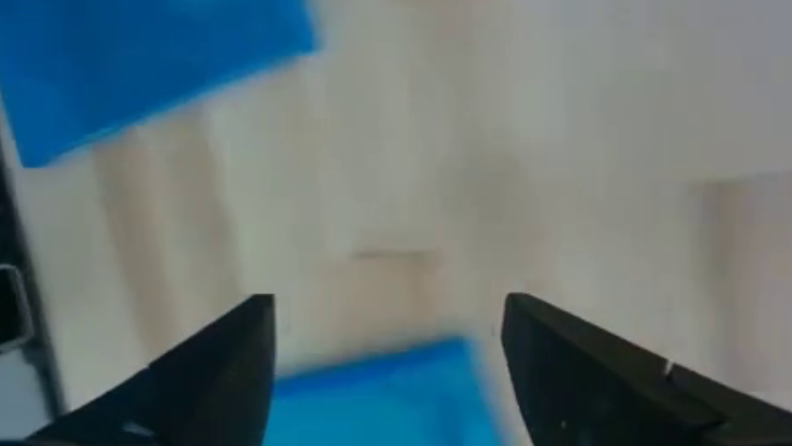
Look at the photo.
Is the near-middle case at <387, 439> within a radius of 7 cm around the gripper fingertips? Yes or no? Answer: no
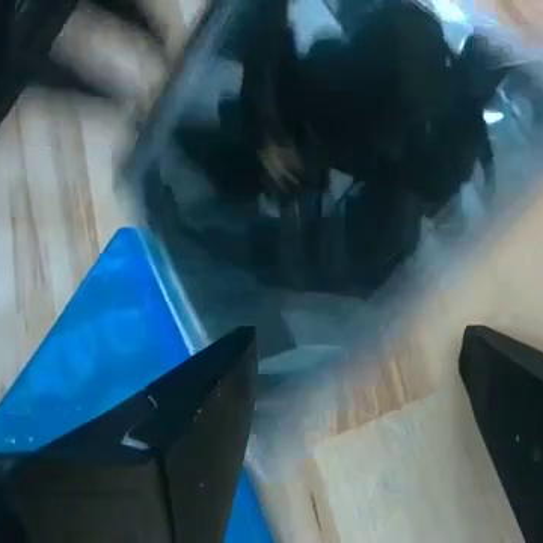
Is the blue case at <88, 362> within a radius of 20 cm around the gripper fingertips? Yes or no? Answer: yes
